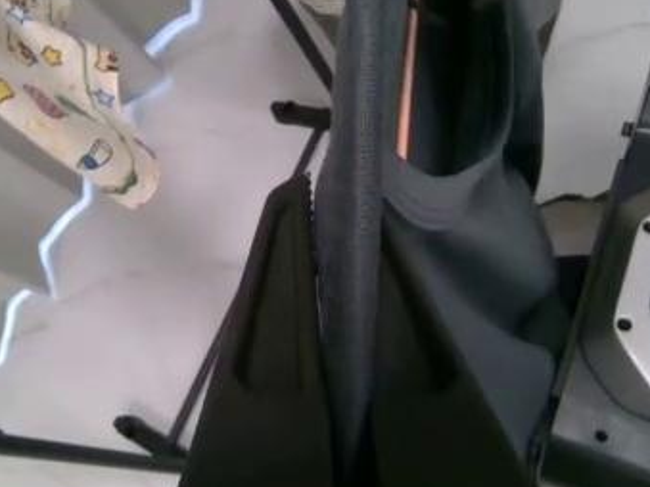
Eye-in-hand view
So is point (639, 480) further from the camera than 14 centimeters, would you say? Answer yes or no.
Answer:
Yes.
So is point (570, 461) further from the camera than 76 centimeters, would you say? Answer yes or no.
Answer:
No.
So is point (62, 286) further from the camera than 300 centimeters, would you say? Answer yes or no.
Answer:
No.
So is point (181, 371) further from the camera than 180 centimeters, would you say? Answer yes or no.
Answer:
No.
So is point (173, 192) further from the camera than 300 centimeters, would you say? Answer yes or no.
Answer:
No.
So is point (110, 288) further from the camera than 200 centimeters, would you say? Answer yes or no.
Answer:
No.
